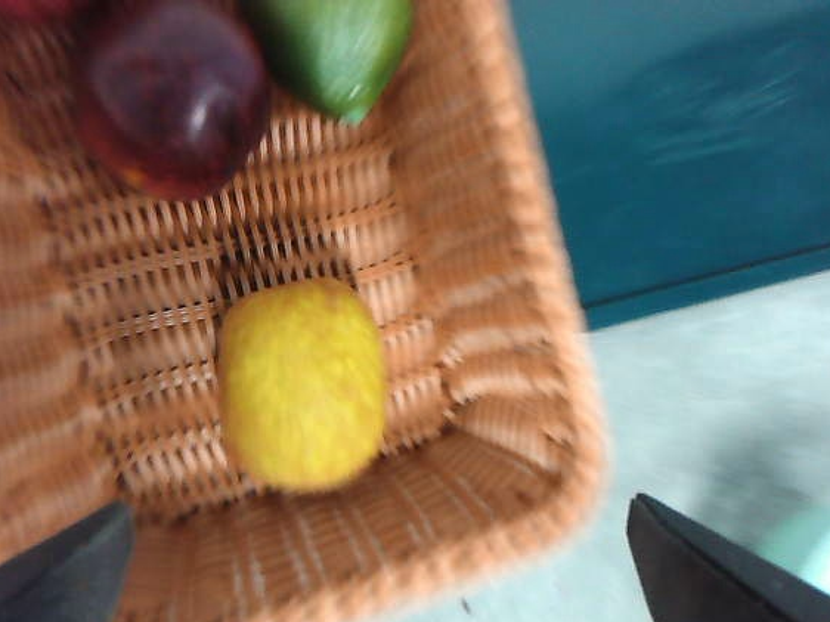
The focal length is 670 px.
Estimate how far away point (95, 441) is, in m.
0.240
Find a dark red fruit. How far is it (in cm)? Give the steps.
Pixel: (173, 87)
Opposite edges: (79, 99), (268, 99)
Size in pixels = 268 - 79 = 189 px
Real size ≈ 5.8 cm
Depth = focal length * real size / size in pixels = 670 * 5.8 / 189 = 20.6 cm
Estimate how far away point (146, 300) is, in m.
0.250
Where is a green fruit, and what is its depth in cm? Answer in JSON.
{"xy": [334, 50], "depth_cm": 22.2}
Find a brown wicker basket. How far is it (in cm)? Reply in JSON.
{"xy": [68, 296], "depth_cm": 24.2}
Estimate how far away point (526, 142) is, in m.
0.227
